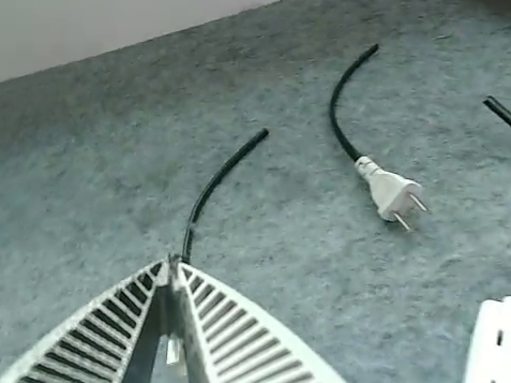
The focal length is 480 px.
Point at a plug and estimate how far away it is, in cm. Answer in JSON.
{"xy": [395, 195], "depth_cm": 24.7}
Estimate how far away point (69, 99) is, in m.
0.424
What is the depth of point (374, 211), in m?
0.265
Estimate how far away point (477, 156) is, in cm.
26.9
